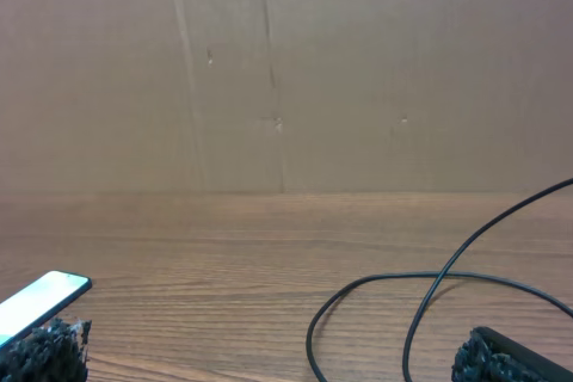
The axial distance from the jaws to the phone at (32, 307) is 26.6 centimetres.
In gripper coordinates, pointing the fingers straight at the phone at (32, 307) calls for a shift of 27.5 centimetres to the left and 20.7 centimetres down.
